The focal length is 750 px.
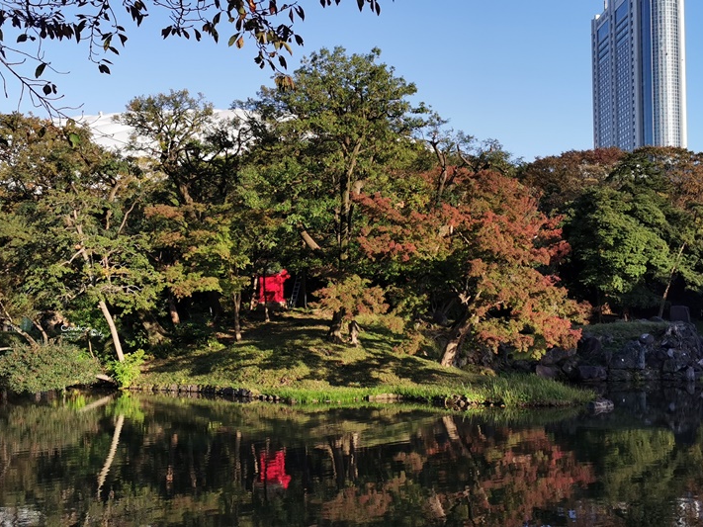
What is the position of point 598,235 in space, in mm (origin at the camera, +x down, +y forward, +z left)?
(-1471, 39585, -13129)

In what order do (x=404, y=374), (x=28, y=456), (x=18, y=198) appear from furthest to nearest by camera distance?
(x=18, y=198) > (x=404, y=374) > (x=28, y=456)

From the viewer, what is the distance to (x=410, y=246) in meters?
22.0

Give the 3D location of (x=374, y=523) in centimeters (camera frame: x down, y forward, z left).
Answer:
(352, 1009, -31)

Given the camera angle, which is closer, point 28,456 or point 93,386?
point 28,456

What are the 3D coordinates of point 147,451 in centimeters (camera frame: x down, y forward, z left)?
(399, 1582, 432)

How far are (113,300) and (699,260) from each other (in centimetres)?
3396

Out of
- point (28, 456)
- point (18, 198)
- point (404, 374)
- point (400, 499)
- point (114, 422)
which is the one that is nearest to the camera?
point (400, 499)

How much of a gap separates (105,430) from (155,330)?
40.7ft

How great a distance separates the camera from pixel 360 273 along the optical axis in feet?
84.1

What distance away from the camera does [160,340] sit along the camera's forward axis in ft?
100

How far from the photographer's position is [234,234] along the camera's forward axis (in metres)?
28.7

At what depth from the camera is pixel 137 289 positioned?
2785 centimetres

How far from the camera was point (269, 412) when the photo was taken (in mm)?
21111

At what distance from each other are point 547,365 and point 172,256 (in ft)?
52.1

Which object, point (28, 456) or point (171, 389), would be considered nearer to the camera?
point (28, 456)

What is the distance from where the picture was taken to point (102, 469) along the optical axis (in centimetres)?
1410

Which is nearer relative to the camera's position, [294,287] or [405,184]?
[405,184]

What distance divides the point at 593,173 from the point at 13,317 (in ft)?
124

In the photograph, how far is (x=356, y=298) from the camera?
2398 cm

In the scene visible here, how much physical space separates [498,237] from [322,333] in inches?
389

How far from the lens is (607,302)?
140 ft

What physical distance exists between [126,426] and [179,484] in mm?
7146
